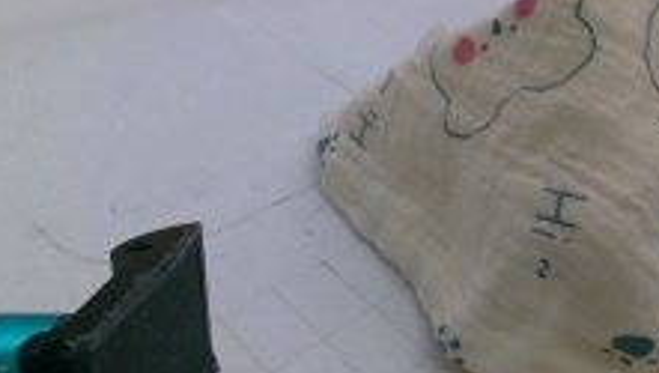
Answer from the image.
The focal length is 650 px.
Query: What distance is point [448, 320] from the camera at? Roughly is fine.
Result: Estimated at 7 in.
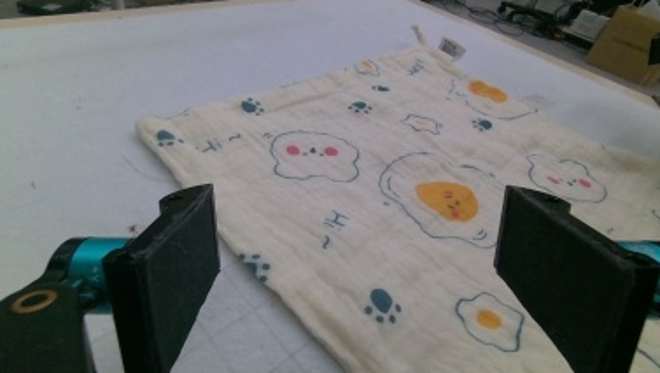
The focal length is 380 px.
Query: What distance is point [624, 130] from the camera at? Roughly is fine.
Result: Estimated at 14 in.
